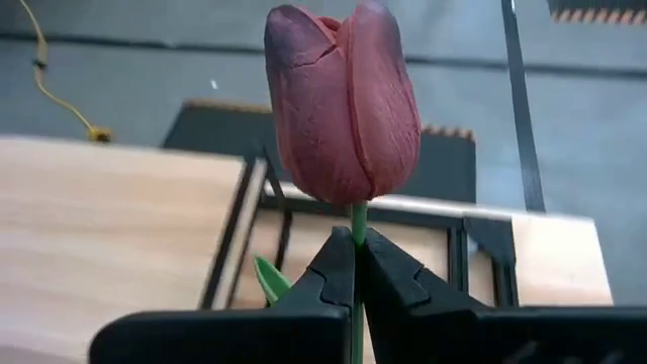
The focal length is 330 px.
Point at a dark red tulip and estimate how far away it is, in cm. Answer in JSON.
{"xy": [344, 101], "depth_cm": 7.2}
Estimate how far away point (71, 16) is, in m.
2.11
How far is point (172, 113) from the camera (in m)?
1.67
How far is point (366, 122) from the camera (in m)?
0.07
